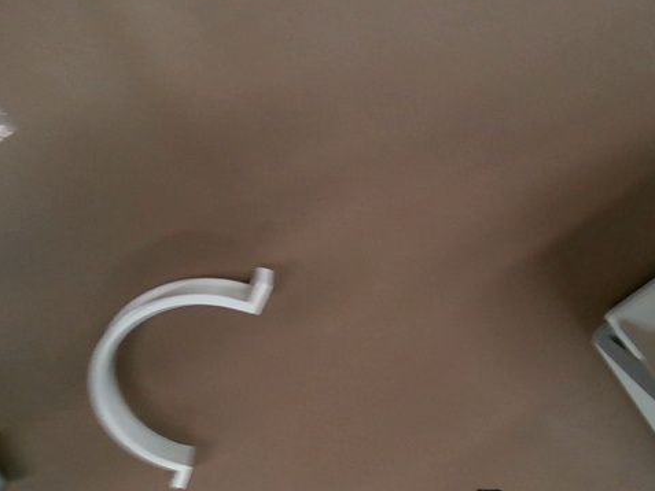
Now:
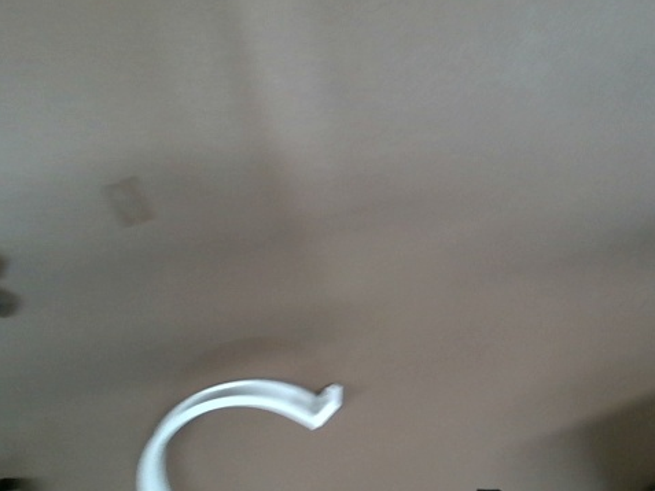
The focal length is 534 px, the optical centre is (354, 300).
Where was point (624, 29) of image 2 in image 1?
out of view
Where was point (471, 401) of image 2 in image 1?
[414, 251]
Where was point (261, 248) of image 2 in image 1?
[142, 133]
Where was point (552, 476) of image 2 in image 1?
[516, 311]
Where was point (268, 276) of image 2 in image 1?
[159, 162]
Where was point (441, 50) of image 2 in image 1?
out of view
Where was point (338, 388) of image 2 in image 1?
[266, 272]
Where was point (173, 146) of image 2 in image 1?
[1, 31]
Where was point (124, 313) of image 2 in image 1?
[20, 239]
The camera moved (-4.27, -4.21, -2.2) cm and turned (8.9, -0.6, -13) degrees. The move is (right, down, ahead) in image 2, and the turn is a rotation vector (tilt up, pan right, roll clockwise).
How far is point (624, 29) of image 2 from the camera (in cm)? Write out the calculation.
In image 1: out of view, so can't triangulate
Depth by eye: about 32.7 cm
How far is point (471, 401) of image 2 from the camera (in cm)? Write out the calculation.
In image 1: (414, 251)
Lens distortion: small
Without the rotation = (414, 251) rotated by (-8.9, 0.6, 13) degrees = (420, 349)
Disparity in y = 349 - 401 = -52 px
Pixels from centre = 349 - 300 = 49 px
Depth = (focal length * move down - pixels from centre * move ahead) / disparity = (534 * (-4.21) - 49 * (-2.2)) / (-52) = (-2248.14 - (-107.8)) / (-52) = -2140.34 / (-52) = 41.2 cm
